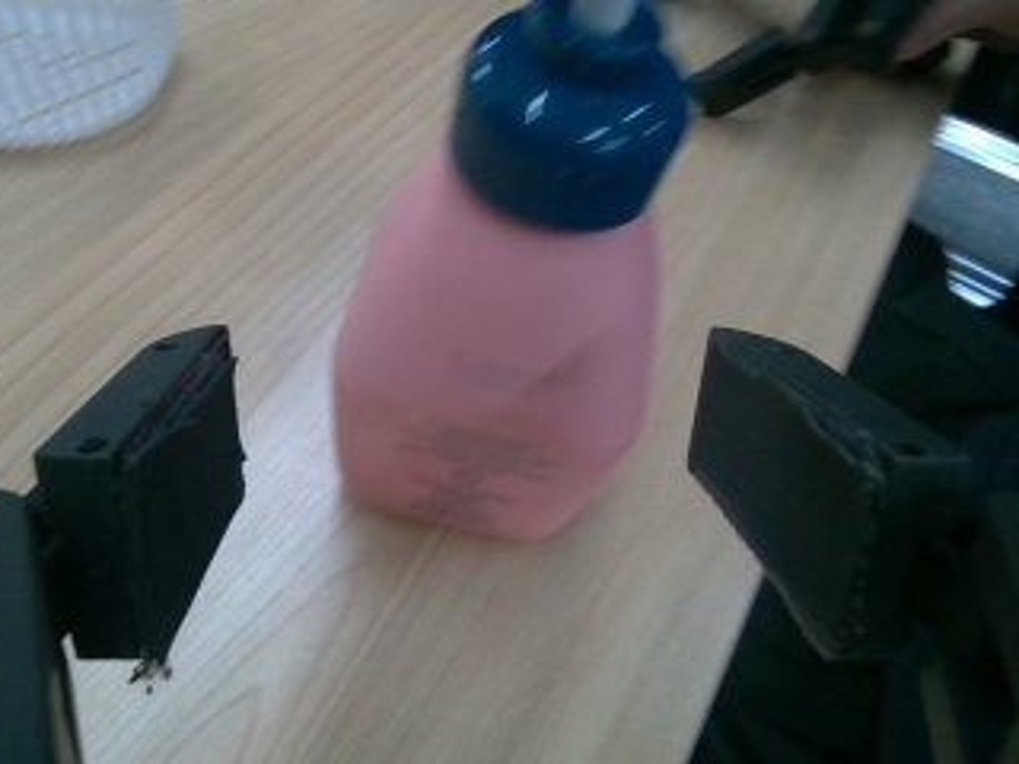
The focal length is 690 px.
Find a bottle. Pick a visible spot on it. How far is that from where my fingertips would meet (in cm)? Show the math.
Where the fingertips would meet: at (485, 394), depth ≈ 11.2 cm
Bottle: at (495, 332), depth ≈ 12.6 cm
Forward = object depth - fingertip depth = 12.6 - 11.2 = 1.4 cm
Right of the fingertips ≈ 0.3 cm
Down from the fingertips ≈ -1.1 cm
Total distance = √(forward² + right² + down²) = √(1.4² + 0.3² + (-1.1)²) = 1.8 cm
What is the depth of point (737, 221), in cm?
28.2
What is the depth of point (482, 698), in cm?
18.0
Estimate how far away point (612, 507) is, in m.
0.212
